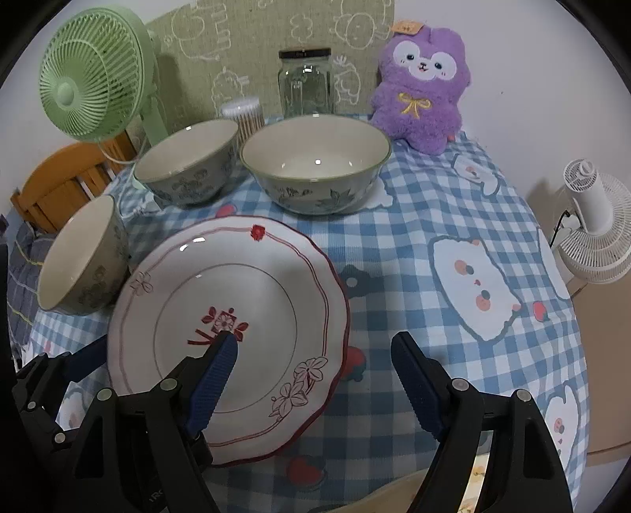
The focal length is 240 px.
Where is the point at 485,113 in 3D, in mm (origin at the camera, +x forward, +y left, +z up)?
(309, -336, 309)

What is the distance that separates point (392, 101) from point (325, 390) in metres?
0.34

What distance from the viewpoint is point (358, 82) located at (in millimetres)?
317

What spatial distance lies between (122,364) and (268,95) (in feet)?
1.45

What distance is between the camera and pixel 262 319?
166mm

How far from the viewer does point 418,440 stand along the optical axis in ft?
0.38

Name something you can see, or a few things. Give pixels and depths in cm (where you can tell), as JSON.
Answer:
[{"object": "glass jar", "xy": [306, 85]}, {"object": "purple plush", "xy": [420, 91], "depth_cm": 23.2}, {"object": "green fan", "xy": [91, 75]}, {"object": "cotton-swab tub", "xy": [243, 117], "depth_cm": 26.3}, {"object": "blue checked tablecloth", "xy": [414, 245], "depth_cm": 20.0}]

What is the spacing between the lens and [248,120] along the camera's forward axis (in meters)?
0.27

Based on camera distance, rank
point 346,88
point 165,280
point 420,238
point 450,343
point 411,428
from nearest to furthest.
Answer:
point 411,428
point 450,343
point 165,280
point 420,238
point 346,88

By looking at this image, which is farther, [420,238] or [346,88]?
[346,88]

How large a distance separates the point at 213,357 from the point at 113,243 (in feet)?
0.48

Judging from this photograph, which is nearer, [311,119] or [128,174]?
[311,119]

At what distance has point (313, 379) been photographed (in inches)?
4.71

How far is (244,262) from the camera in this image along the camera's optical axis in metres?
0.19

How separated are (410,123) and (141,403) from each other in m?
0.38

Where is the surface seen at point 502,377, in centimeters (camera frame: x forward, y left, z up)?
(12.9, -14.3, -8.0)

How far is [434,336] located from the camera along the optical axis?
155 mm

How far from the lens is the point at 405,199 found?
23.4cm
